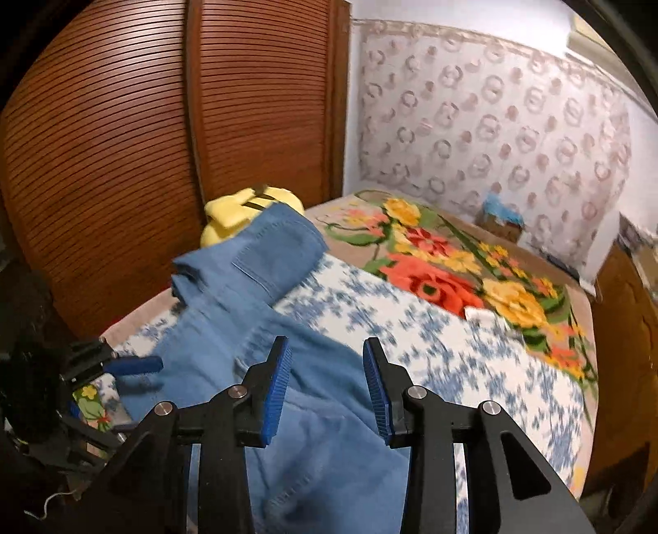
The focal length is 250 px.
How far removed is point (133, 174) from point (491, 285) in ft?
4.317

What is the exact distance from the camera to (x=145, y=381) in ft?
0.673

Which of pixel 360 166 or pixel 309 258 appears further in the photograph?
pixel 360 166

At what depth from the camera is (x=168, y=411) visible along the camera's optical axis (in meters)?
0.062

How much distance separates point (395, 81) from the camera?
1.474 metres

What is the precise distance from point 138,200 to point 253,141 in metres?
0.486

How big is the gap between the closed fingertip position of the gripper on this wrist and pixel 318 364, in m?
0.165

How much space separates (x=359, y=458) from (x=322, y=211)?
3.358 ft

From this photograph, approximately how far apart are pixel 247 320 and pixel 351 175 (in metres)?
2.214

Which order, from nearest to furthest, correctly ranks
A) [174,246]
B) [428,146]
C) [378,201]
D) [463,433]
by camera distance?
[463,433]
[174,246]
[378,201]
[428,146]

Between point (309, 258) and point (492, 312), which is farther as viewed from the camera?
point (492, 312)

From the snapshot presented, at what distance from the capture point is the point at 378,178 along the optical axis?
2.072m

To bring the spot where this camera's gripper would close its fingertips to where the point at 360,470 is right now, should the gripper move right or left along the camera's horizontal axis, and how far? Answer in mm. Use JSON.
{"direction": "right", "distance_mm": 31}

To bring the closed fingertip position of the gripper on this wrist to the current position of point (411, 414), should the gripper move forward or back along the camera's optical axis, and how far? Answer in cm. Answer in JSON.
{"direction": "back", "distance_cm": 5.9}

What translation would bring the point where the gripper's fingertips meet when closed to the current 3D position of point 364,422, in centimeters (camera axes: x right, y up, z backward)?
(3.8, -10.6, -9.7)

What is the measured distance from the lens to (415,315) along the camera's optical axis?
1.237 ft

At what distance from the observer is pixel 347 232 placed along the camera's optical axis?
3.280 feet

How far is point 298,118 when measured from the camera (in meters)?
0.958

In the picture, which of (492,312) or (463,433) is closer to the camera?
(463,433)

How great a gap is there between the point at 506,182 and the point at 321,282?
1.755 meters

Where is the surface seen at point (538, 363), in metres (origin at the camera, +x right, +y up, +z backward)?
(0.344, -0.134, -0.290)

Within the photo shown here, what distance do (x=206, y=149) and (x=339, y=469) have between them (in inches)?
36.62

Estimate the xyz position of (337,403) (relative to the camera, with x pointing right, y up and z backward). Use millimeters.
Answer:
(11, -126, -241)

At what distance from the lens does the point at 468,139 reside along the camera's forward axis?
1.411 meters

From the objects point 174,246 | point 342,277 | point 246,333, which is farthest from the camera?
point 174,246

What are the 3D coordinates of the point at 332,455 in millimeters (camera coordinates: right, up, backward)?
(5, -165, -200)

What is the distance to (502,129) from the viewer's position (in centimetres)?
120.0
